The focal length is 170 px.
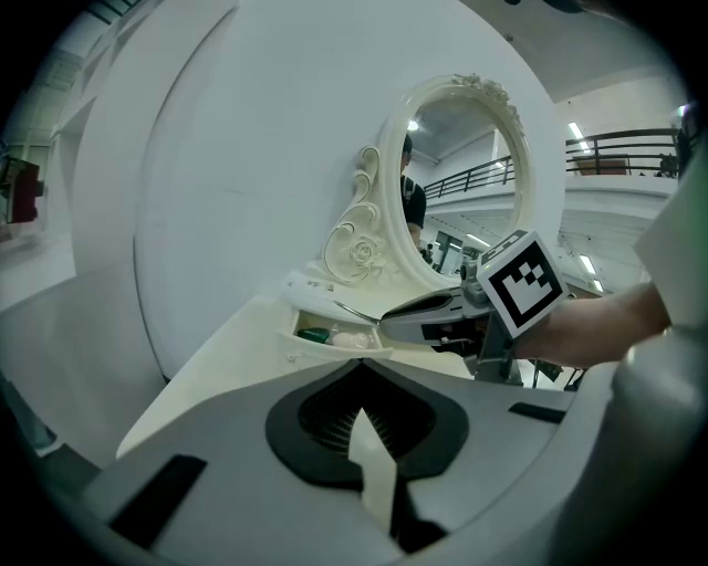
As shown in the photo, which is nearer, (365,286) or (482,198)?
(365,286)

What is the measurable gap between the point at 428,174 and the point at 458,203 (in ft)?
6.049

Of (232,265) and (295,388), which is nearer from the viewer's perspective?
(295,388)

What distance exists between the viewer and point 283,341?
0.700 ft

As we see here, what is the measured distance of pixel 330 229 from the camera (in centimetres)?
37.9

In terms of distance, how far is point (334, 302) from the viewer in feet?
1.022

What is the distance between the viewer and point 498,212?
3.218 meters

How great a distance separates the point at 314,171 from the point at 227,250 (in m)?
0.302

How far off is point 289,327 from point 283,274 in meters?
0.209

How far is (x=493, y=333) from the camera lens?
118mm

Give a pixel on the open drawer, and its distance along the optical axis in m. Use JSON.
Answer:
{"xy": [337, 348], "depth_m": 0.218}

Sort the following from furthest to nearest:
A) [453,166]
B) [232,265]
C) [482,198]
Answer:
[453,166] → [482,198] → [232,265]

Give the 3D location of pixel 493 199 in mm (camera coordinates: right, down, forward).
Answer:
(3453, -2031, 3219)

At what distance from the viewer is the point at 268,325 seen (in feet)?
1.051

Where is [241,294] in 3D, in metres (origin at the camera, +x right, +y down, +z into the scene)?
(-0.315, 0.039, 0.410)

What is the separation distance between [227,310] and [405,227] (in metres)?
0.539

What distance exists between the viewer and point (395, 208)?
35.2 cm

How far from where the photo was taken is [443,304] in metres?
0.174
